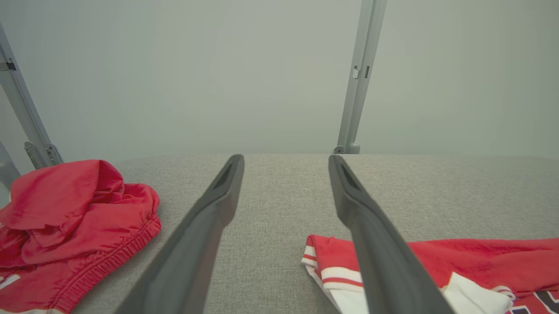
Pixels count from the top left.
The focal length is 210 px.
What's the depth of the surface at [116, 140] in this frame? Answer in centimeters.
68.6 cm.
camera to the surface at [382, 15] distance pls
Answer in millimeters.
569 mm.
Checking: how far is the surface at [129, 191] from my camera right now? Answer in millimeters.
294 mm.
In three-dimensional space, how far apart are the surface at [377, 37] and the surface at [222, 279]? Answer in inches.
26.7 in.
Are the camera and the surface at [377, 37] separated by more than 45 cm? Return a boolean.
True
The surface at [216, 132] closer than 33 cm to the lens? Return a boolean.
False
